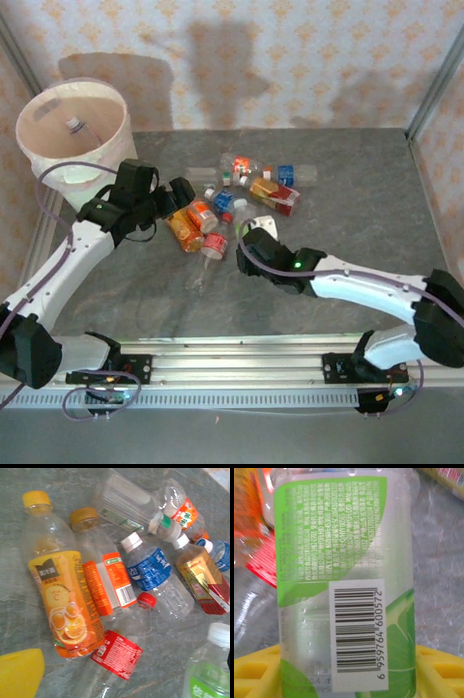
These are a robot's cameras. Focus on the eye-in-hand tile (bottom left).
L/R offset to the red-label bottle seen at [116, 652] from the tips (cm)? Positive means right. -> -2.5
Do I correct left or right to get aligned with the orange bottle seen at [60, 597]? -> left
how much further forward from the jaw tips to the red-label bottle seen at [116, 652]
Measure in cm. -> 11.2
Tell me how far into the scene the orange bottle seen at [60, 597] sits, measured from the camera. Measure in cm. -> 21.4
